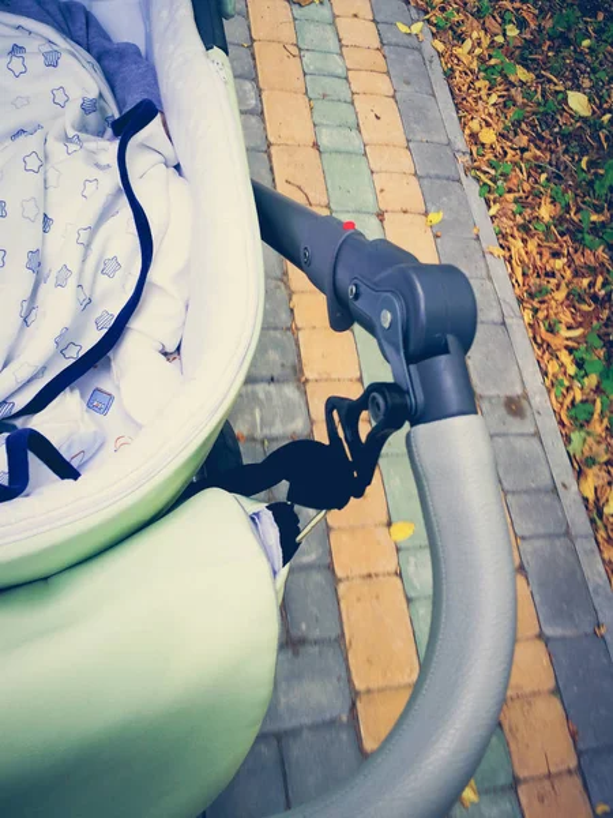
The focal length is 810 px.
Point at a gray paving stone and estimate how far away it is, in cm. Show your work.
Position in the image: (559, 586)
Edges: (541, 540), (576, 634)
Size in the image = √((576 − 541)² + (634 − 540)²) = 100 px
Physical size ≈ 16.8 cm
Distance = focal length × physical size ÷ size in the image = 810 × 16.8 ÷ 100 = 136.1 cm
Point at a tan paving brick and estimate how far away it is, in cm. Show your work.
Position in the image: (378, 633)
Edges: (367, 580), (388, 686)
Size in the image = √((388 − 367)² + (686 − 580)²) = 108 px
Physical size ≈ 16.7 cm
Distance = focal length × physical size ÷ size in the image = 810 × 16.7 ÷ 108 = 125.2 cm
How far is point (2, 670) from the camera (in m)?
0.694
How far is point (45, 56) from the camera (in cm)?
104.0
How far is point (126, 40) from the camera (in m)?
1.145
